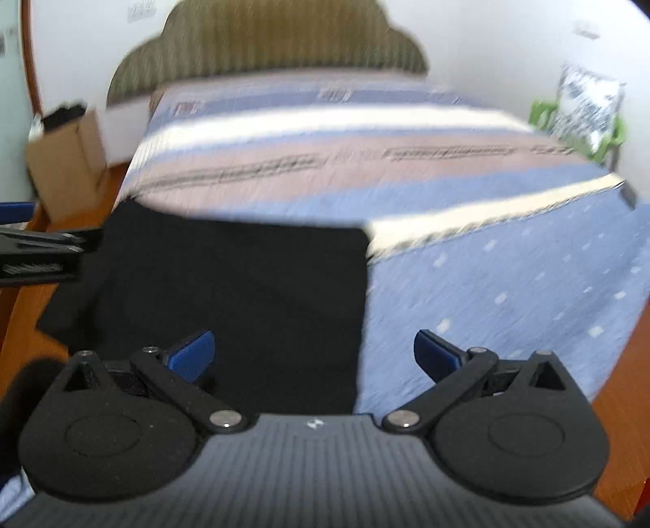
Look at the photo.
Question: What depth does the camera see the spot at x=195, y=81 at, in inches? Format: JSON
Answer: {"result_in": 51.6}

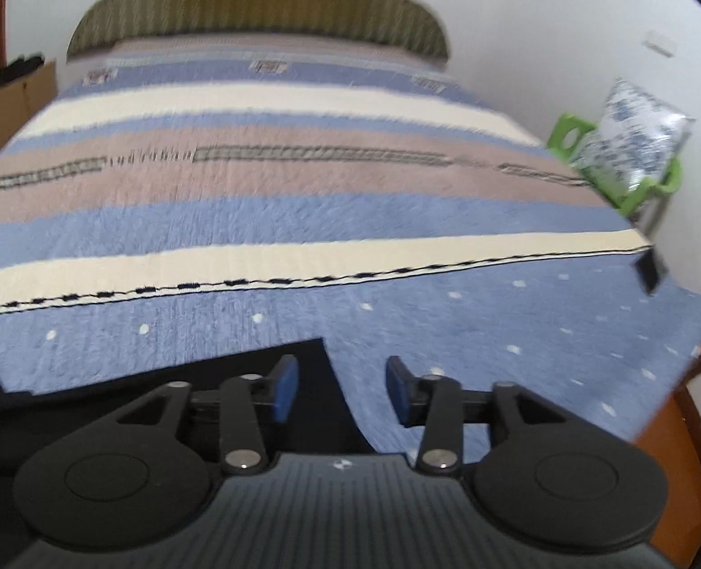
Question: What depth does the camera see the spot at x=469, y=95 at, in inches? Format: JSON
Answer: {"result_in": 40.9}

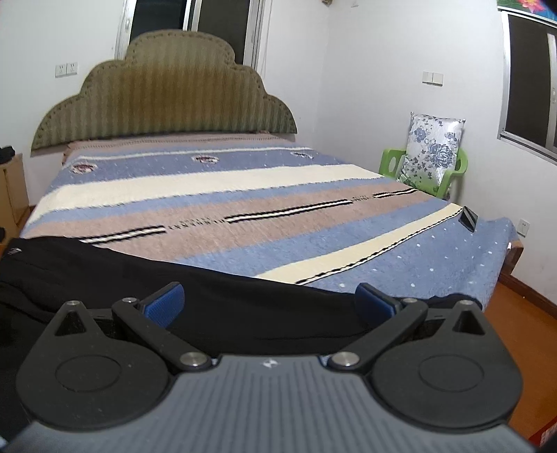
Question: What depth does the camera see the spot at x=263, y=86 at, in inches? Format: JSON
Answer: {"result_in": 76.8}

